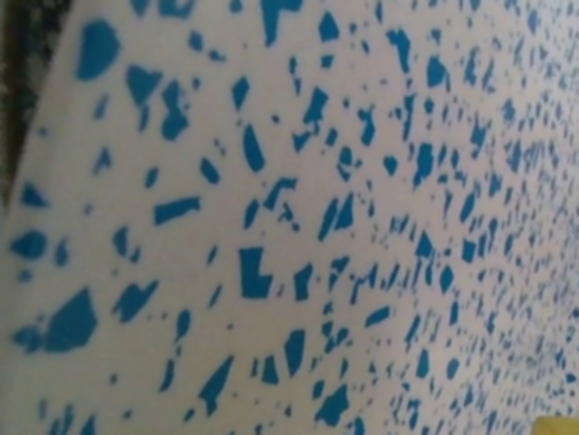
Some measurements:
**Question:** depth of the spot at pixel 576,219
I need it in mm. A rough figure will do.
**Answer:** It's 199mm away.

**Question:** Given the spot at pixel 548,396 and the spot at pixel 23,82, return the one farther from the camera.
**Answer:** The more distant is the spot at pixel 548,396.

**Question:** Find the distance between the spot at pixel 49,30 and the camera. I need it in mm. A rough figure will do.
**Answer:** Estimated at 83mm.

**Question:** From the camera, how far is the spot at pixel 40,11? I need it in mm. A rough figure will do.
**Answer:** Its depth is about 82mm.

